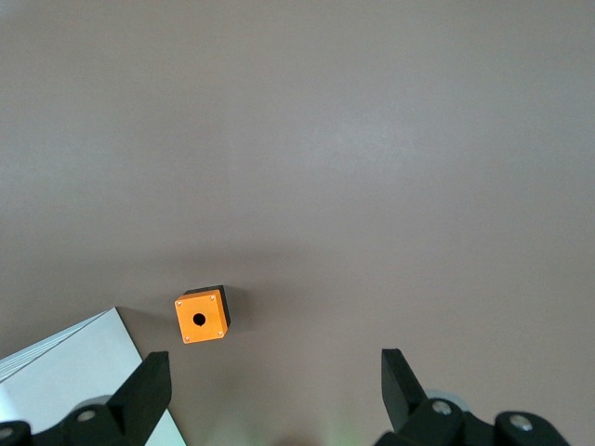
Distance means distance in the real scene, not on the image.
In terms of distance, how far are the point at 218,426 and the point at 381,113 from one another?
66.5 cm

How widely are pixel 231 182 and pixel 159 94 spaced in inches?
7.84

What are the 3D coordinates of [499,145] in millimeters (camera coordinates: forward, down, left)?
(626, -139, -350)

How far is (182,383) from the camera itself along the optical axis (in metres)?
0.69

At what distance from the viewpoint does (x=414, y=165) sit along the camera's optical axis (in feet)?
2.08

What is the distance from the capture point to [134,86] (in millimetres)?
628

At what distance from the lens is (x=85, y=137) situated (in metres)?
0.64

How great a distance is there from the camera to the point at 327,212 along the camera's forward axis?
2.120 ft

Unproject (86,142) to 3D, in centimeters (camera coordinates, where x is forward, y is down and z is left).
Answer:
(64.0, -14.7, 38.2)

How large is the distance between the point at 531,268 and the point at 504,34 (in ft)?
1.35

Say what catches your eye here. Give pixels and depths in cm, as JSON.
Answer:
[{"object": "orange box", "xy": [202, 317], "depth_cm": 61.7}, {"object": "cabinet", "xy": [56, 373], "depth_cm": 47.7}]

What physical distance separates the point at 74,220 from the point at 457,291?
0.72 metres

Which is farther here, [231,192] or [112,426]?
[231,192]

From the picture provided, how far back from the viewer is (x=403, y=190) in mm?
639

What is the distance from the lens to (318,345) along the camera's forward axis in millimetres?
676

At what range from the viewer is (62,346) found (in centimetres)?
50.7

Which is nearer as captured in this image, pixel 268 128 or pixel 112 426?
pixel 112 426

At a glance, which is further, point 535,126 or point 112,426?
point 535,126
